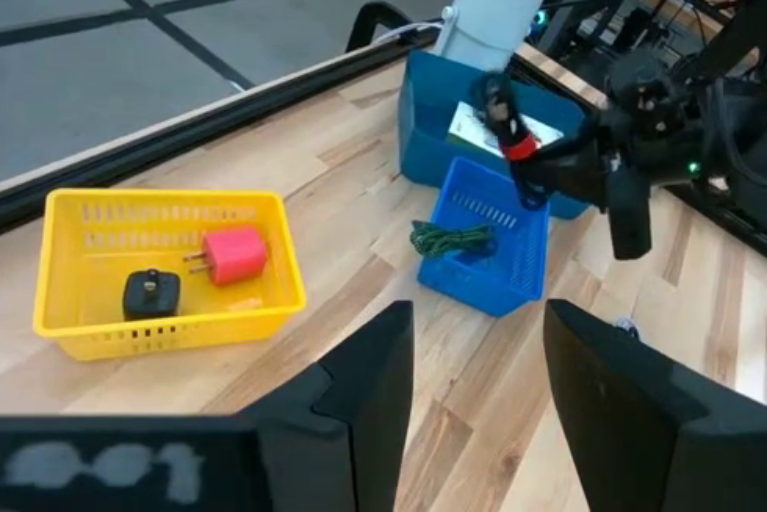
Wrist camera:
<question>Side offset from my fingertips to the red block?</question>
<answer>164 mm left.</answer>
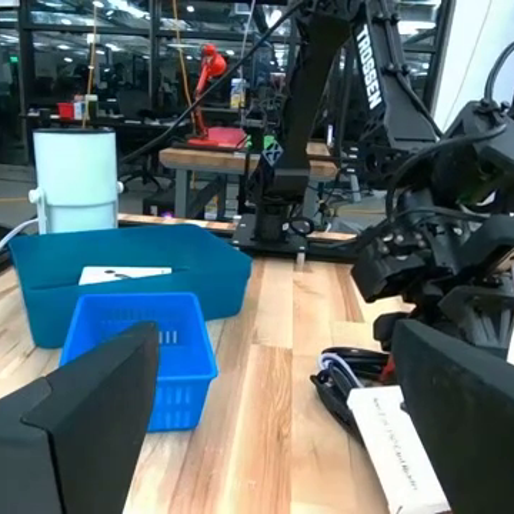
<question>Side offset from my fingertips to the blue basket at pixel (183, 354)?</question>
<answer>66 mm left.</answer>
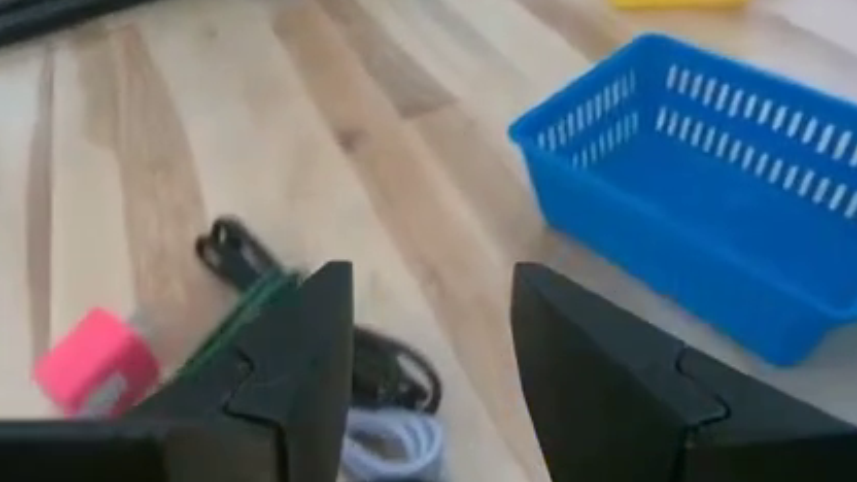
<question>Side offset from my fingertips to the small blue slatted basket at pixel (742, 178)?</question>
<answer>178 mm right.</answer>
